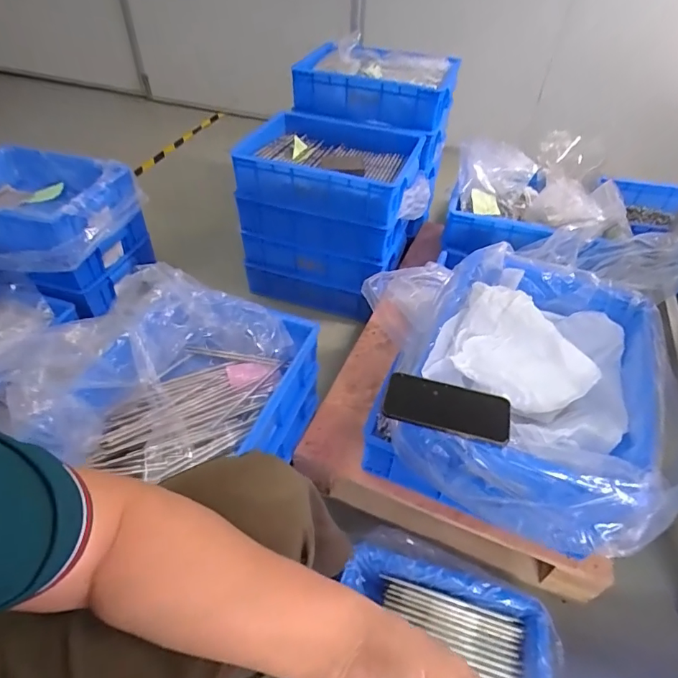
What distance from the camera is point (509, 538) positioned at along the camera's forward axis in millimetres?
758

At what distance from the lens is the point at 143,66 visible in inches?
92.31

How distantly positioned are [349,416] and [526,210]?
663mm

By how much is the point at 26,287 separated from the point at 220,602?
119.0 centimetres

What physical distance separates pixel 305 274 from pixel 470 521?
735 mm

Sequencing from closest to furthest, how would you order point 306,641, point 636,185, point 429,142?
1. point 306,641
2. point 429,142
3. point 636,185

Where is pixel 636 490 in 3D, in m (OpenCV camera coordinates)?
(0.337, 0.172, 0.518)

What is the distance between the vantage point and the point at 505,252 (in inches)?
32.10

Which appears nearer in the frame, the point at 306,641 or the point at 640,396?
the point at 306,641

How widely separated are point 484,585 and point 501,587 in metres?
0.026

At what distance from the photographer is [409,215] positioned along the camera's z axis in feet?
3.577

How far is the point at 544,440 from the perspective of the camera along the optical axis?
594 millimetres

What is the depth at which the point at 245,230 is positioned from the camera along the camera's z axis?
1.184 m

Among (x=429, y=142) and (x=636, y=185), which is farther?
(x=636, y=185)

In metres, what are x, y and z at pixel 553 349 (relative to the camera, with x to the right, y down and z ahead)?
(0.318, 0.015, 0.679)

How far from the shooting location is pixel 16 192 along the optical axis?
1366 mm

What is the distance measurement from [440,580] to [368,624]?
47.3cm

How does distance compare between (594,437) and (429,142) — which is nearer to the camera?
(594,437)

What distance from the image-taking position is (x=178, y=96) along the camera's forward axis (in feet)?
7.644

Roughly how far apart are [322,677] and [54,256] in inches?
44.94

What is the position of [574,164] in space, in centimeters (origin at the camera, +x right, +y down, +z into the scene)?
(59.2, -43.8, 115.2)

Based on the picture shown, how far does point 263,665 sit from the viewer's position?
308 millimetres

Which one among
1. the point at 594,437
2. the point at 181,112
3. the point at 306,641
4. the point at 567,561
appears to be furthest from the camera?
the point at 181,112
